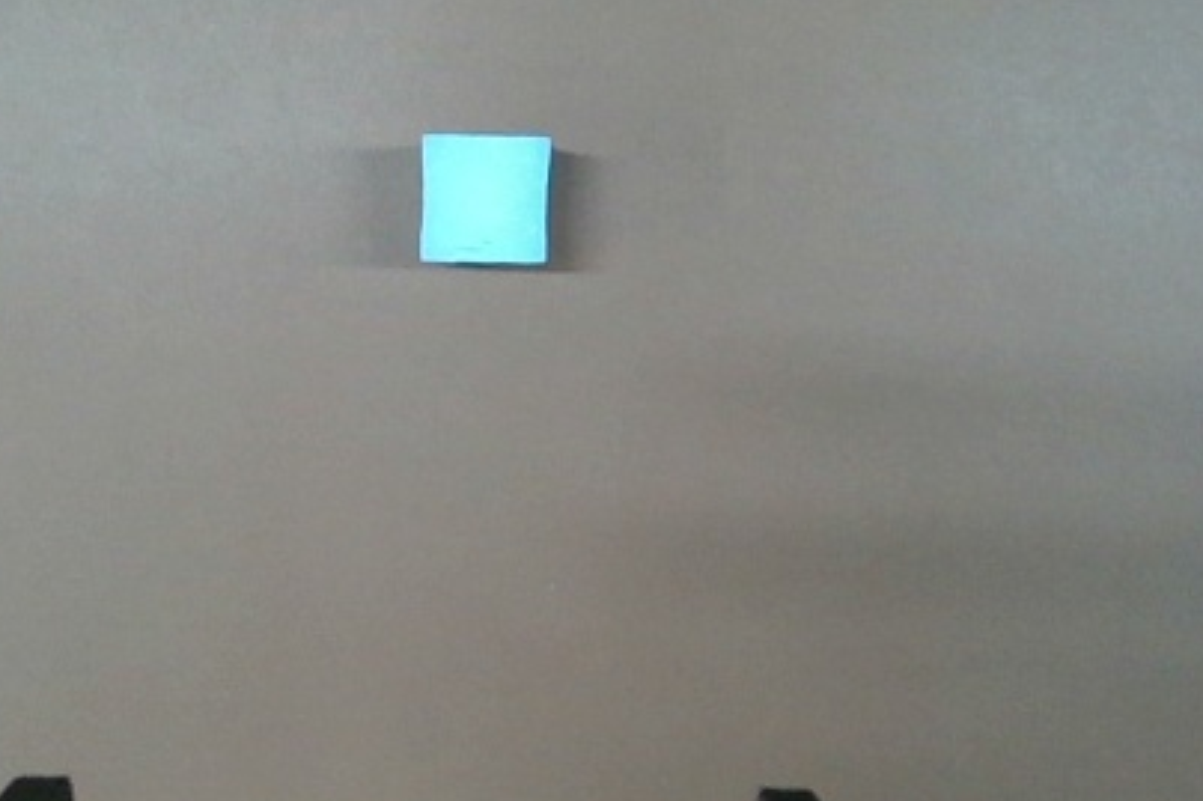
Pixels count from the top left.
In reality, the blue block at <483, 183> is 5.7 cm wide.
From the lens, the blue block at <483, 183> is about 54.2 cm away.
